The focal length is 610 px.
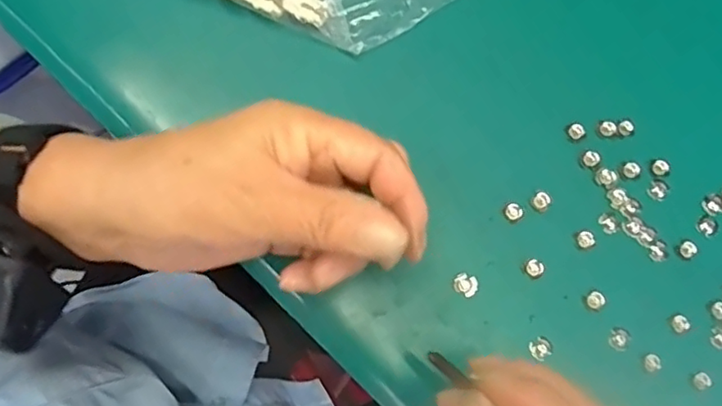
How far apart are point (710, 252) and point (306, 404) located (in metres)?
0.341

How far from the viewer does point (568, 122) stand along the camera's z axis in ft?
1.001

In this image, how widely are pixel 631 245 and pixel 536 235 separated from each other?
0.046 metres

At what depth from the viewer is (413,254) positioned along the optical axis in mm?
221

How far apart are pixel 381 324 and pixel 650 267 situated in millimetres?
132

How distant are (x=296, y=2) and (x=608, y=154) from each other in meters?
0.172

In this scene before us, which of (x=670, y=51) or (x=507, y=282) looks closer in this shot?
(x=507, y=282)

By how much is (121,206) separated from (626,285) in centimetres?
22.7

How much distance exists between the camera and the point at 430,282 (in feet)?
0.936

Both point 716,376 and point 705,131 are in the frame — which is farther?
point 705,131

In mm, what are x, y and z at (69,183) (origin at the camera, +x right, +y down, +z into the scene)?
(-107, -7, 222)

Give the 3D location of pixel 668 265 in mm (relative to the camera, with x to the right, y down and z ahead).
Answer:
(148, 30, 291)

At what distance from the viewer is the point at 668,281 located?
0.289 meters

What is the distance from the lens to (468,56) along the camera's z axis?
1.011 feet

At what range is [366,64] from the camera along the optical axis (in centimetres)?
30.5

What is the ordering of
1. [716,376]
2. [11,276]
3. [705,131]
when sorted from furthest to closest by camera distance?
[705,131] → [716,376] → [11,276]

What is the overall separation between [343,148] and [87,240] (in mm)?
105

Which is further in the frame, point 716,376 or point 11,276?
point 716,376

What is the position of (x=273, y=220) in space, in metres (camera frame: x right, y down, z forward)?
(-0.031, 0.006, 0.218)

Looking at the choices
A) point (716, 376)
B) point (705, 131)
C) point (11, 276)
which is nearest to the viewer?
point (11, 276)

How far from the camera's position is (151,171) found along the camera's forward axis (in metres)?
0.218

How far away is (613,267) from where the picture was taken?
0.953ft

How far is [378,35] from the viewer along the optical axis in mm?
309
